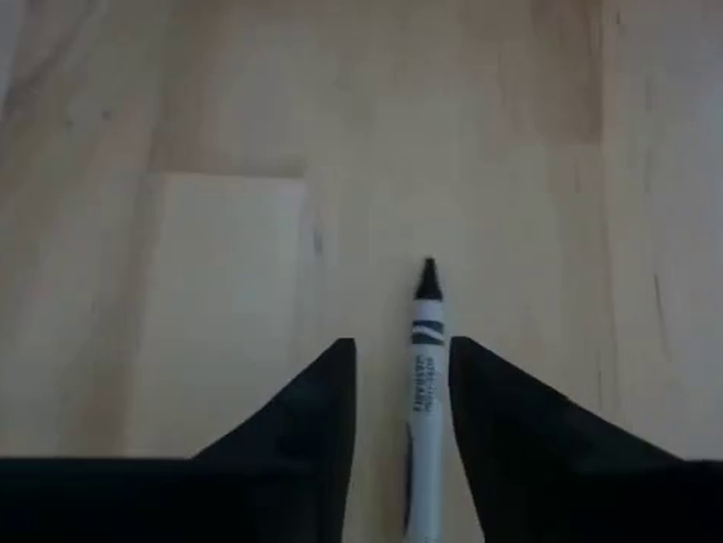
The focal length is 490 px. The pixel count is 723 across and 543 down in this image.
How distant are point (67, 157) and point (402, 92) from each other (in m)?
0.101

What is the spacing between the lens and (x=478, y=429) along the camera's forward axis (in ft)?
0.278

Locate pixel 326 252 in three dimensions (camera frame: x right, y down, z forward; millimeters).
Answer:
(-10, -5, 137)

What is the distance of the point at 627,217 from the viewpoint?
0.479 feet

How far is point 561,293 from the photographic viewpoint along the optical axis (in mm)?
139

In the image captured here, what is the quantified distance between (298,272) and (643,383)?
0.100 metres

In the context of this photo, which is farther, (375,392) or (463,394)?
(375,392)

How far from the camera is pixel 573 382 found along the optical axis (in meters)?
0.133

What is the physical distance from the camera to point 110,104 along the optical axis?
14.4cm

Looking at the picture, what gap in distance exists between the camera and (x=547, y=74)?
0.514 ft

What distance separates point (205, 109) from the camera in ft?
0.478

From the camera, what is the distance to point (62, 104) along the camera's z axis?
0.143m

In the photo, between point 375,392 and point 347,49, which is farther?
point 347,49

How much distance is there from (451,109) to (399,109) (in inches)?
0.63

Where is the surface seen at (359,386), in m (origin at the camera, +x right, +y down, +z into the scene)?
(-0.001, 0.030, 0.128)

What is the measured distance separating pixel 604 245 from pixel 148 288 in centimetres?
13.1

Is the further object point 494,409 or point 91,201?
point 91,201

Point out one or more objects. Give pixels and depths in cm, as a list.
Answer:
- grey crayon (420, 408): 11.4 cm
